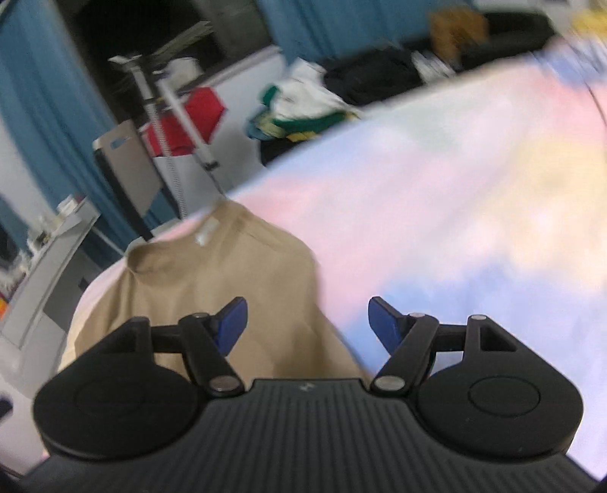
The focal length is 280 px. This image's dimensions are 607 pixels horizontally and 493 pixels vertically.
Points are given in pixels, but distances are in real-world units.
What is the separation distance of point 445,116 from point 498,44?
734mm

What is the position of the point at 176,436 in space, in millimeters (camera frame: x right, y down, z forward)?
(-25, 39, 39)

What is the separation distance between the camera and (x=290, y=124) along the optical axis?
3.382 feet

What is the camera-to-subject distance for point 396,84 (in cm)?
93.0

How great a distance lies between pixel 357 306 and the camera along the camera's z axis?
232 millimetres

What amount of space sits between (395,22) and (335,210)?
1.41m

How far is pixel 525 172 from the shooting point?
250mm

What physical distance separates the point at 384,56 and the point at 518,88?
2.340ft

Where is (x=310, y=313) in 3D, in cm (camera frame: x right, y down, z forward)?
(0.2, 7.0, 24.0)

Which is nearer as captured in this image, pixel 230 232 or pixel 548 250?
pixel 548 250

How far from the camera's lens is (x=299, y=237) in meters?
0.32

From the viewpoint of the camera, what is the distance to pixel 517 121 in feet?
1.02

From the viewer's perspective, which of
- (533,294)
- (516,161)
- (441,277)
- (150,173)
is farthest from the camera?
(150,173)

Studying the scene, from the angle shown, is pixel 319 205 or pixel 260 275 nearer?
pixel 260 275

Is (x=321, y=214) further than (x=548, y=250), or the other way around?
(x=321, y=214)

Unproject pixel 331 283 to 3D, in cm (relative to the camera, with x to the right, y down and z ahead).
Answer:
(2.1, 4.7, 26.1)

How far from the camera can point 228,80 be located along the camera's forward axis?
1.32 meters

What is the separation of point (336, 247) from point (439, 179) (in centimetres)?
14.5

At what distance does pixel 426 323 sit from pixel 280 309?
0.18 metres

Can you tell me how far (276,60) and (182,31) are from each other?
658 mm

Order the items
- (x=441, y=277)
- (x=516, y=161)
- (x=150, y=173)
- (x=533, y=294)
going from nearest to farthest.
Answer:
(x=533, y=294) → (x=441, y=277) → (x=516, y=161) → (x=150, y=173)

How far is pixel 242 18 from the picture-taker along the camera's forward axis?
4.054ft

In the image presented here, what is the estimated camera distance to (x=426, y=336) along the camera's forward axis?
0.07 metres
